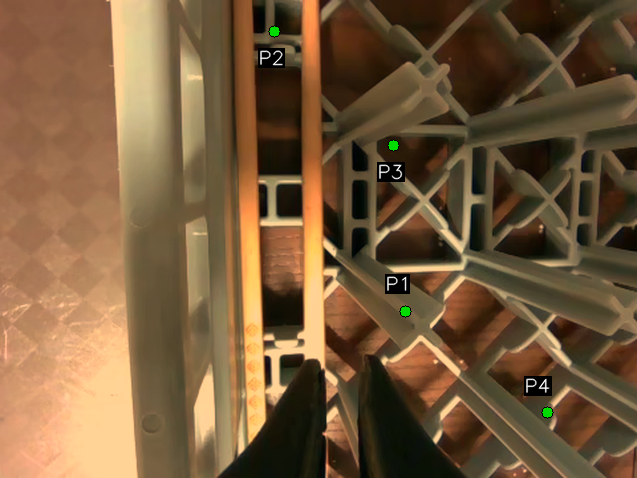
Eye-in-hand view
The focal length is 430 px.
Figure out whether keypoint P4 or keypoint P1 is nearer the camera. keypoint P1
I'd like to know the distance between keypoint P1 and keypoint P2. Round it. approx. 0.12 m
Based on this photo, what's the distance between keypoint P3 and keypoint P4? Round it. approx. 0.14 m
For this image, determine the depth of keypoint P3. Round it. approx. 0.18 m
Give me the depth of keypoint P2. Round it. approx. 0.16 m
